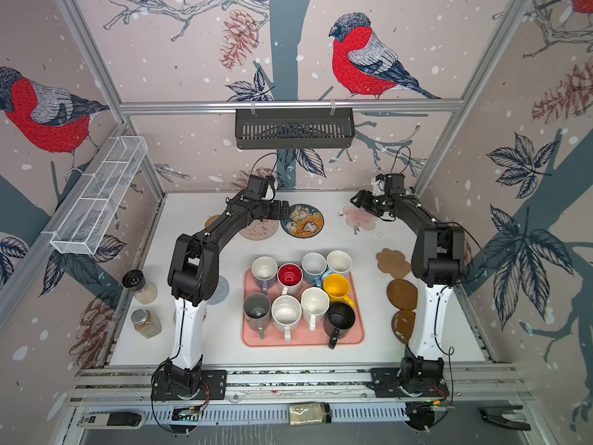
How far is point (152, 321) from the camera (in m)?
0.80
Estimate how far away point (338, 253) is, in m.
0.90
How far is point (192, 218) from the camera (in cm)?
115.3
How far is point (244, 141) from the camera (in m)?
0.94
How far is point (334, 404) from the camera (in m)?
0.72
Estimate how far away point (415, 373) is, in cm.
65.1
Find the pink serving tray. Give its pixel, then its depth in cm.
(326, 313), 78.0 cm
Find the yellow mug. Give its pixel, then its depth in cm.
(336, 286), 90.3 cm
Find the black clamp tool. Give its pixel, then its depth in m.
(508, 417), 0.696 m
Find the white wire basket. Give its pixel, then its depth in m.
(99, 190), 0.810 m
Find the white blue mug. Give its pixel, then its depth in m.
(339, 262), 0.926 m
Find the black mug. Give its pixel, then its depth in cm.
(340, 317), 85.7 cm
